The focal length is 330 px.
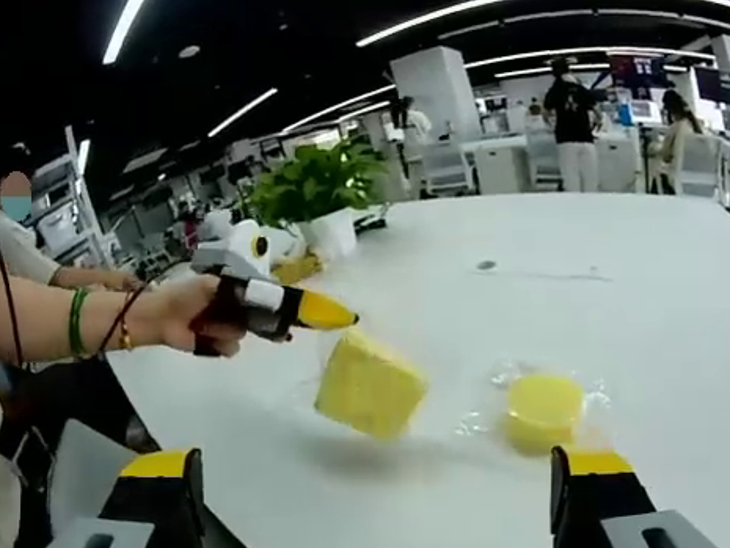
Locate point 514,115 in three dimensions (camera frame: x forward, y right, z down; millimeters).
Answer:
(4783, 2482, -2768)

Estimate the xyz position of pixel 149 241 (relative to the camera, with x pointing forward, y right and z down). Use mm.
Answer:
(4946, -3780, -671)

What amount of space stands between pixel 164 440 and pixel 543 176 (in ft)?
10.993

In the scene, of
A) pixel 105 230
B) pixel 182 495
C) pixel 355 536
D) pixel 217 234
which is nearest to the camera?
pixel 182 495

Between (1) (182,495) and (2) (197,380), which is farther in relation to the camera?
(2) (197,380)

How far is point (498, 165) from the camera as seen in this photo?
2915mm

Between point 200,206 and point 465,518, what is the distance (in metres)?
6.307

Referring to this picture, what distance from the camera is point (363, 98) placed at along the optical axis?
5.193 meters

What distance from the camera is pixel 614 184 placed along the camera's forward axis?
229.1 cm

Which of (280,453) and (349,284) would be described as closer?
(280,453)

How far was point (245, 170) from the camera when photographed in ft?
18.335

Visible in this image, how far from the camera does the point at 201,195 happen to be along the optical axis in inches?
215.76

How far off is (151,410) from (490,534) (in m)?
0.584

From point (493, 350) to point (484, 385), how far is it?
0.063 metres

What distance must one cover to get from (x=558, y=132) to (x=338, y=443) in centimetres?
293.2

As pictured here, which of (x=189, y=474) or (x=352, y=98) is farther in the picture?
(x=352, y=98)

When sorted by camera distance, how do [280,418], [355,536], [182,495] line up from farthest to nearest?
[280,418] > [355,536] > [182,495]

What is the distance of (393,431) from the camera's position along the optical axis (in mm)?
260

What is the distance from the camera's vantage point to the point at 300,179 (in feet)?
2.667

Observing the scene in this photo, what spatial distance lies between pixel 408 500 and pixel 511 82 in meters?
6.806

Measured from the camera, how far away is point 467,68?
5.173 meters

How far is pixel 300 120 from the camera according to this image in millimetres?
5318

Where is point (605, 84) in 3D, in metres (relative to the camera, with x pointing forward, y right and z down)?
(4.099, 4.263, -3.631)
